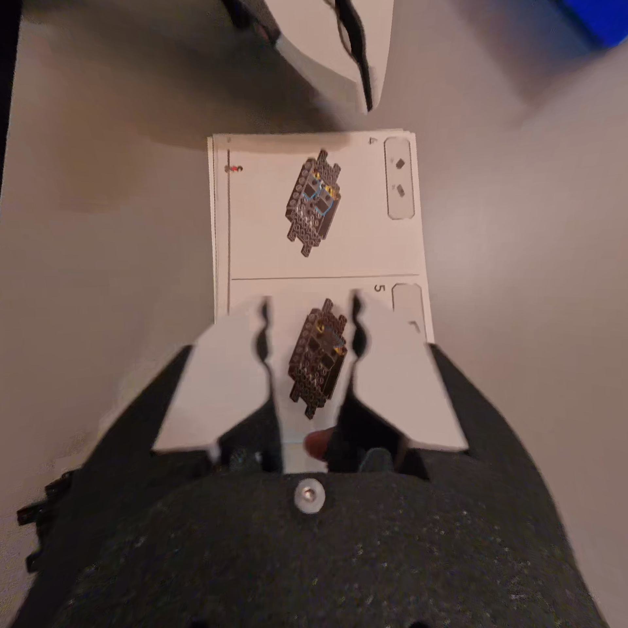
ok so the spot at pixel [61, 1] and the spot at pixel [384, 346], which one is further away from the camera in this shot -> spot at pixel [61, 1]
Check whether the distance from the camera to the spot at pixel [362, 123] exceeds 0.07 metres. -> Yes.
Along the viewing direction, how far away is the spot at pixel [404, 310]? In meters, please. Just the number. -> 0.162
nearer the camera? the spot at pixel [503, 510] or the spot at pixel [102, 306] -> spot at pixel [503, 510]
